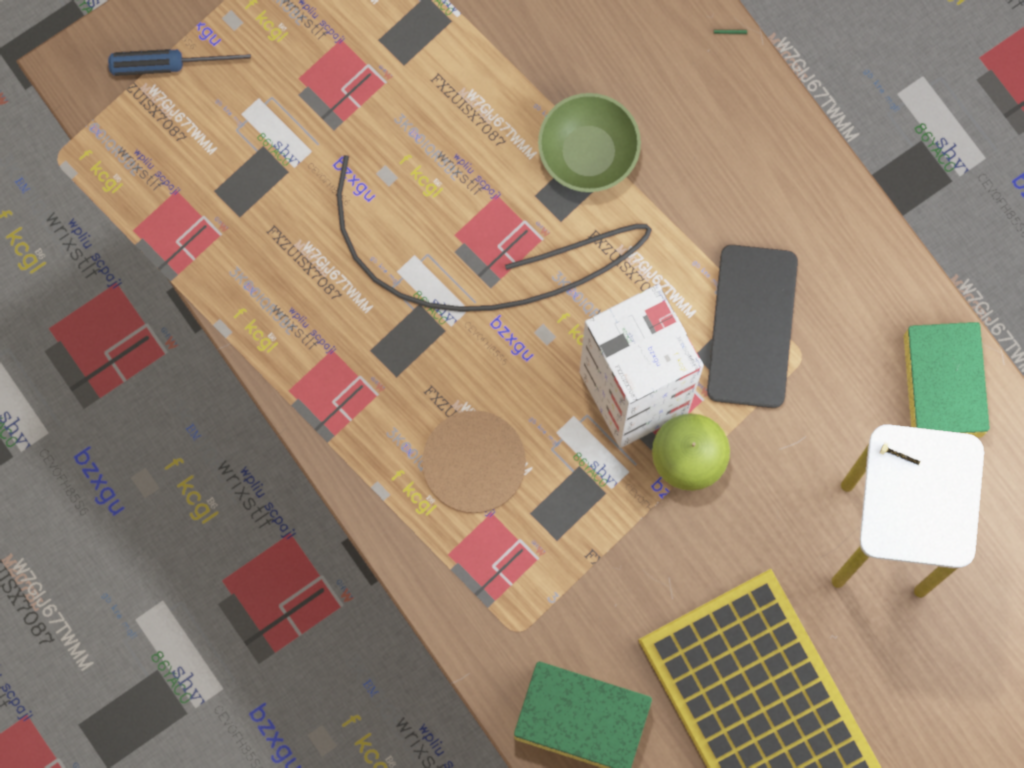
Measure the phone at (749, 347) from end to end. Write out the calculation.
True span ~ 14.2 cm
Edge pixels: (744, 404), (760, 247)
Span in the image = sqrt((760 - 744)**2 + (404 - 247)**2) = 158 px
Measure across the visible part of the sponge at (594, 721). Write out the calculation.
True span ~ 10.3 cm
Edge pixels: (524, 699), (640, 736)
Span in the image = sqrt((640 - 524)**2 + (736 - 699)**2) = 122 px
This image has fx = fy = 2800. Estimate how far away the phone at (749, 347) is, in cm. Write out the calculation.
Distance = focal length * true span / span in the image = 2800 * 14.2 / 158 = 251.6 cm
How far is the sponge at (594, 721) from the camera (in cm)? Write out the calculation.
Distance = focal length * true span / span in the image = 2800 * 10.3 / 122 = 236.4 cm
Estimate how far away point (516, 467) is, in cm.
243.8
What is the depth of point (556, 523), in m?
2.433
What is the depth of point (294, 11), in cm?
252.4
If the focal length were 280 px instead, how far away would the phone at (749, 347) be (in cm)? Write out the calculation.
Distance = focal length * true span / span in the image = 280 * 14.2 / 158 = 25.2 cm
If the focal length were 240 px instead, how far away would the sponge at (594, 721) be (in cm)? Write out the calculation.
Distance = focal length * true span / span in the image = 240 * 10.3 / 122 = 20.3 cm
